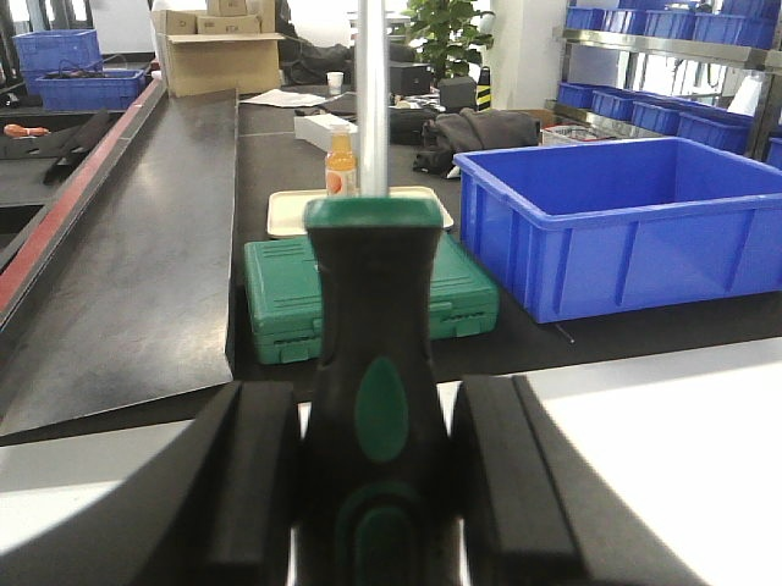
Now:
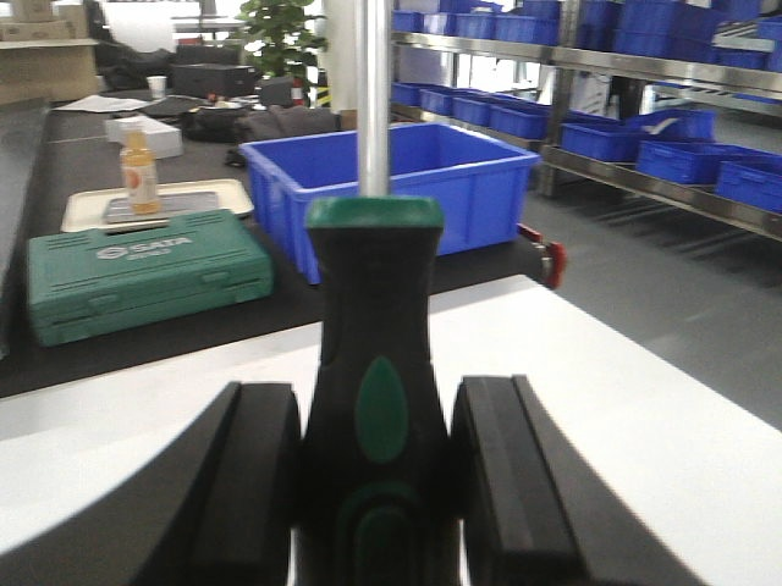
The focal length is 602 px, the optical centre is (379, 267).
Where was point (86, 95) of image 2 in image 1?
[268, 89]
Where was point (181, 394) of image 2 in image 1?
hidden
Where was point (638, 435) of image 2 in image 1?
out of view
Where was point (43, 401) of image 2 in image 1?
hidden
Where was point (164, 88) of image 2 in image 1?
[340, 84]
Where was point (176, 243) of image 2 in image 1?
hidden
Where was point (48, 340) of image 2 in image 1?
[269, 358]
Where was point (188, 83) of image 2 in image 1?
hidden
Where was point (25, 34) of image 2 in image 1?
[219, 28]
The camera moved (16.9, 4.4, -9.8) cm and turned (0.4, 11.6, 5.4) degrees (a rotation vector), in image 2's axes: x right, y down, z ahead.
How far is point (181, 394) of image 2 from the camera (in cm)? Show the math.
Match in image 1: hidden, so can't triangulate
Depth by eye ~ 80.3 cm
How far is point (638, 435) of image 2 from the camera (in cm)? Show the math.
Match in image 1: out of view, so can't triangulate
Depth by eye ~ 73.2 cm
